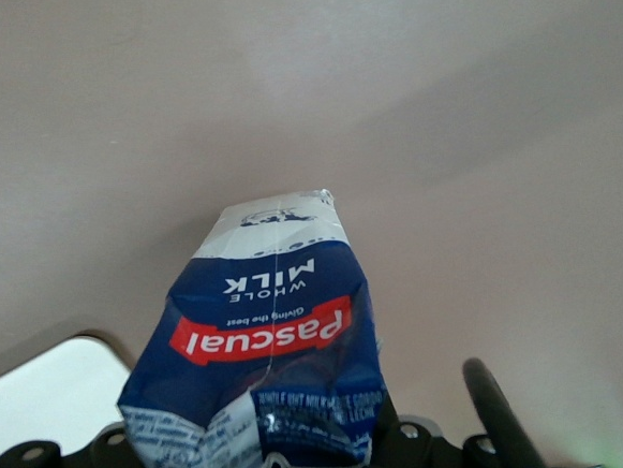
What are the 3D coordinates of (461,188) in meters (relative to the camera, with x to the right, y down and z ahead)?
(0.161, -0.049, 0.446)

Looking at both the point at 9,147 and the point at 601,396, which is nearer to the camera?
the point at 9,147

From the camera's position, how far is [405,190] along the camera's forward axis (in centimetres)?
44.2

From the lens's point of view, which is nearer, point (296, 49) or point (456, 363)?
point (296, 49)

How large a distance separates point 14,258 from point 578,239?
2.044 feet

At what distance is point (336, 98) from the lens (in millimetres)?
405

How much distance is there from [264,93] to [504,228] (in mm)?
298

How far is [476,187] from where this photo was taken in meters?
0.45

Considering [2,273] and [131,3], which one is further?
[2,273]

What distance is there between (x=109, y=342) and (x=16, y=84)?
0.929ft

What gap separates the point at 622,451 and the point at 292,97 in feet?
2.21

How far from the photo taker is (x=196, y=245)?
44.2 centimetres

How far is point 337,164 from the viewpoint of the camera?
1.399ft

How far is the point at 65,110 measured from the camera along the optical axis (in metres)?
0.39

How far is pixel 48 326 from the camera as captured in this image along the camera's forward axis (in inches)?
18.05

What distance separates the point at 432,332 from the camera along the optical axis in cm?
50.2

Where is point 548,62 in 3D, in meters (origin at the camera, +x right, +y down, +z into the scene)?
(0.234, -0.169, 0.411)

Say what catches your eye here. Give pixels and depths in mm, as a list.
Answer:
- creased carton (270, 342): 123 mm
